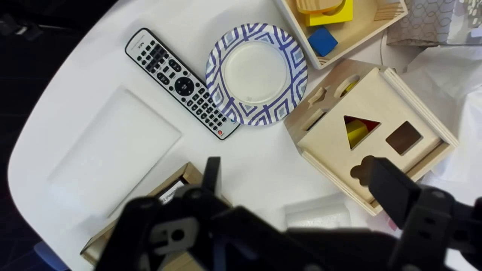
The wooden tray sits thirty-seven centimetres from the camera.
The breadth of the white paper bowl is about fifteen centimetres.
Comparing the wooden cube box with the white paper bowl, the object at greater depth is the white paper bowl.
